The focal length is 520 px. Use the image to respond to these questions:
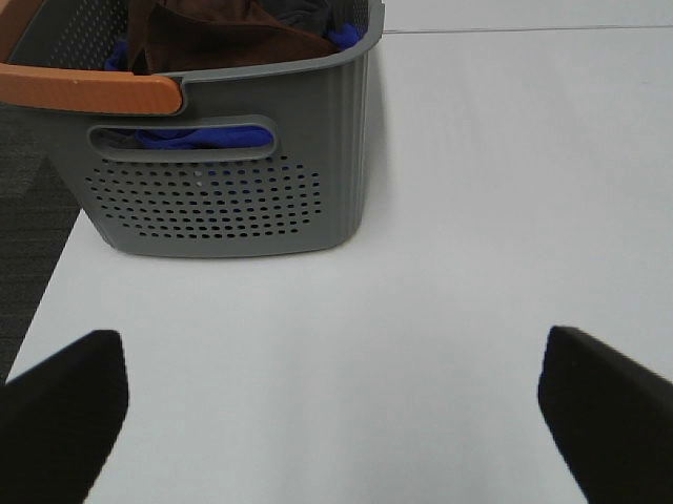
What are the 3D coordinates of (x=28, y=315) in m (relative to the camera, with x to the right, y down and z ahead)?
(-0.769, 0.218, 1.320)

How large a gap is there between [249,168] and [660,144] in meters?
0.428

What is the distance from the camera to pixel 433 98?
60.3 centimetres

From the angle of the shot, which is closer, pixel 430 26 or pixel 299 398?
pixel 299 398

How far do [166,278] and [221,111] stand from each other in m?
0.189

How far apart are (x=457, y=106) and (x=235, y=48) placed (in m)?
0.257

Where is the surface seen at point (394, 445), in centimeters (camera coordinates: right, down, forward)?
(4.1, 14.6, 35.1)

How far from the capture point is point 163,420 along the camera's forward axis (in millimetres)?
370

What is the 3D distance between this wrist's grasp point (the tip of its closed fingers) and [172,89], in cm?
23.1

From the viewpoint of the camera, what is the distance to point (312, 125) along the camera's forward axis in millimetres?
341

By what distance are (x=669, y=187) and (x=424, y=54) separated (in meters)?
0.322

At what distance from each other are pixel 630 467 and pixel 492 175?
1.470 ft

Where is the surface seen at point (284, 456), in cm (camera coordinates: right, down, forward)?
(-3.3, 15.2, 35.0)

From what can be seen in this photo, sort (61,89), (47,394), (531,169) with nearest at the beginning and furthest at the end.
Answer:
(47,394) < (61,89) < (531,169)

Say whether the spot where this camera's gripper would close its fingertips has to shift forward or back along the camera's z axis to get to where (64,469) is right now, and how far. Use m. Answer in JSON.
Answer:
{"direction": "back", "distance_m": 0.026}

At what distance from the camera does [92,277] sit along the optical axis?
0.455 metres

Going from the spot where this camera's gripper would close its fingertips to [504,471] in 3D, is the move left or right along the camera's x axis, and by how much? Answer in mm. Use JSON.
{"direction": "right", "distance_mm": 109}

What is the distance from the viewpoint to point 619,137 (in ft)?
1.783

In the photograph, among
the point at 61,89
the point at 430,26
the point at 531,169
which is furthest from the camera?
the point at 430,26

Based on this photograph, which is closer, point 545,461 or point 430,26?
point 545,461

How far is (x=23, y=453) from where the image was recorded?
0.270 ft

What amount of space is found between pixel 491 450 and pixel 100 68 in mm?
472

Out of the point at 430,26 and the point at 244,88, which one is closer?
the point at 244,88

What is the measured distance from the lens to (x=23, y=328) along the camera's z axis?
1.295 meters

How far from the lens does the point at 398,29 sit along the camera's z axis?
27.83 inches

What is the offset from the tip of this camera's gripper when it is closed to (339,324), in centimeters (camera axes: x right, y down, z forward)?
(0.4, 4.5, 29.2)

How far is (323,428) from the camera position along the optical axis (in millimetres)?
360
